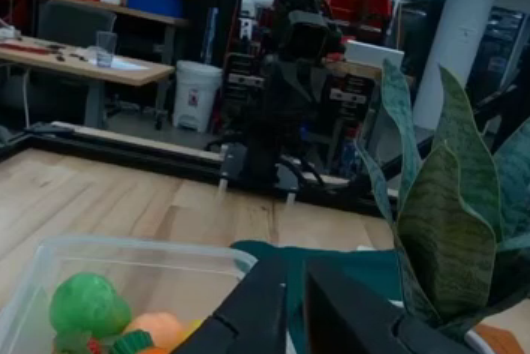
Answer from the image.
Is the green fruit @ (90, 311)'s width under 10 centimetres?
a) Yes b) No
a)
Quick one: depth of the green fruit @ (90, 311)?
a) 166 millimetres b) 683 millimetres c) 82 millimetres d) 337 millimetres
d)
